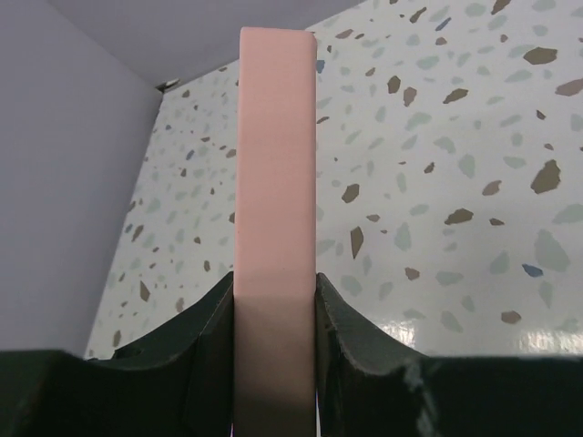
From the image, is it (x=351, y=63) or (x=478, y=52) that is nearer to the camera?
(x=478, y=52)

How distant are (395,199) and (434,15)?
19.2 cm

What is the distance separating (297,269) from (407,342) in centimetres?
15.8

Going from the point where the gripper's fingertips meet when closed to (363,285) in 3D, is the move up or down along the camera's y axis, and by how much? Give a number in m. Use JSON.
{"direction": "down", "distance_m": 0.024}

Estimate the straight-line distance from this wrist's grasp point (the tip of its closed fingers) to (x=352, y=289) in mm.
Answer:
140

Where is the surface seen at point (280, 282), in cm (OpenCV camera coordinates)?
(-0.6, 2.0, 11.7)

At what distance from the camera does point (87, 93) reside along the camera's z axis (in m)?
0.515

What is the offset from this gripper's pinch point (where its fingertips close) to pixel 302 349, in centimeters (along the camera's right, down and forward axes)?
(1.0, 1.6, -3.5)

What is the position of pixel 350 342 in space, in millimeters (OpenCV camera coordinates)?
(12, 26, 77)

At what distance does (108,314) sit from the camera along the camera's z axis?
0.433 meters

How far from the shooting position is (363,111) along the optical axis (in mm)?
336

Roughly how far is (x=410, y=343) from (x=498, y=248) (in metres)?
0.086

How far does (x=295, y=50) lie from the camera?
123mm

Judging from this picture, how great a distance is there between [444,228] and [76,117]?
50.9 centimetres

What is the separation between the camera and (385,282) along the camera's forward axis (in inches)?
10.33

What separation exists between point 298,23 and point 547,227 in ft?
1.244

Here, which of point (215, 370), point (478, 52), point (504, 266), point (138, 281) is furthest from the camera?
point (138, 281)

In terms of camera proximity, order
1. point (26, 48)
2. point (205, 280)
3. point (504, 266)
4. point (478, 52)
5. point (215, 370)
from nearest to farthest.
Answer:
point (215, 370), point (504, 266), point (478, 52), point (205, 280), point (26, 48)

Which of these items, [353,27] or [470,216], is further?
[353,27]

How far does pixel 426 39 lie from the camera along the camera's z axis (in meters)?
0.327

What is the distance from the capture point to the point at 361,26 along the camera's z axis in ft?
1.254

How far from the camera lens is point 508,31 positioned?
0.285m

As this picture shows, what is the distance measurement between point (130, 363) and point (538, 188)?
257mm

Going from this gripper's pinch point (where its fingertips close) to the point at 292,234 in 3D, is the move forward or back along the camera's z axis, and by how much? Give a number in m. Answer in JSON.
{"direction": "back", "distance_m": 0.030}

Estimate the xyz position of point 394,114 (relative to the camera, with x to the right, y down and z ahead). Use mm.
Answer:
(87, -95, 315)

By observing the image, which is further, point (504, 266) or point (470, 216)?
point (470, 216)

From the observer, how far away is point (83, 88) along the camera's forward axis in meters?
0.511
